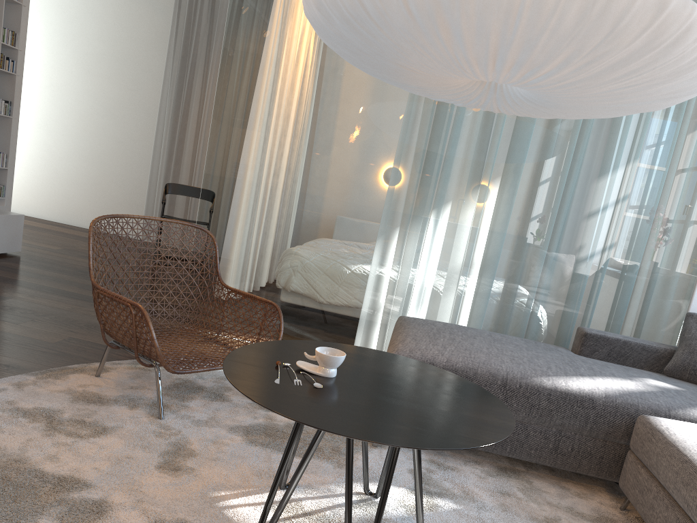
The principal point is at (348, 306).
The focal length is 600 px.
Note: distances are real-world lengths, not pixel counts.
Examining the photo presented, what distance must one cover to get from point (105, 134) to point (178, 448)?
591cm

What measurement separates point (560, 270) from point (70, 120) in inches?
239

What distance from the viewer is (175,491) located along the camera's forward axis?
1.85 m

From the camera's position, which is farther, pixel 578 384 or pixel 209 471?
pixel 578 384

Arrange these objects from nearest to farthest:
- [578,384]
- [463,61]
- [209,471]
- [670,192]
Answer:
[463,61] → [209,471] → [578,384] → [670,192]

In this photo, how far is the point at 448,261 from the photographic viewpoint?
3.47 meters

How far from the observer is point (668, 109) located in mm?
3193

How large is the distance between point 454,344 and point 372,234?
1.05 meters

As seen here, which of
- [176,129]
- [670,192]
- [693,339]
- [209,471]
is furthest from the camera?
[176,129]

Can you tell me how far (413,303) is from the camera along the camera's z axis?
3.53m

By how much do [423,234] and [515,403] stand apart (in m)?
1.37

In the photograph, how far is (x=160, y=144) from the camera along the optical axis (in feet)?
21.7

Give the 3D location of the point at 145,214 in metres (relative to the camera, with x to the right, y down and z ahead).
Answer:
(-2.28, -1.04, 6.75)

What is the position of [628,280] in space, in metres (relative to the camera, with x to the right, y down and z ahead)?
(1.56, -0.15, 3.35)

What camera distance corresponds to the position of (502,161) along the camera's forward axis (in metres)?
3.34

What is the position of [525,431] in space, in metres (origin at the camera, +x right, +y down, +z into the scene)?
(0.71, 0.50, 2.39)

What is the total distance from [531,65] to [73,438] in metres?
1.90

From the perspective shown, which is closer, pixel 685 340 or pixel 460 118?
pixel 685 340

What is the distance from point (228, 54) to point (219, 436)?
227 centimetres

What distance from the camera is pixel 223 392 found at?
2760 mm

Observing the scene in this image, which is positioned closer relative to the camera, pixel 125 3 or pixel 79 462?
pixel 79 462

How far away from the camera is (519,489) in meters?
2.34

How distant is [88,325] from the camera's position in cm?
339
